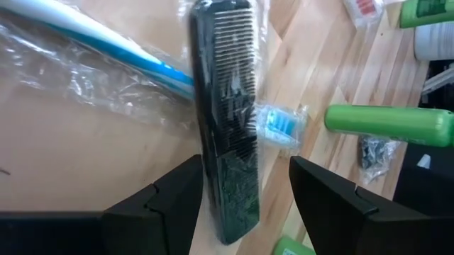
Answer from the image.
Poking the dark comb seen at x=227, y=128 so it drifts toward the wrapped blue-and-white toothbrush seen at x=106, y=50: left or right side, as the camera sees it?
Answer: right
Which way in the image would the wrapped blue-and-white toothbrush seen at x=106, y=50 need to slide to cover the dark comb seen at x=227, y=128, right or left?
Answer: right
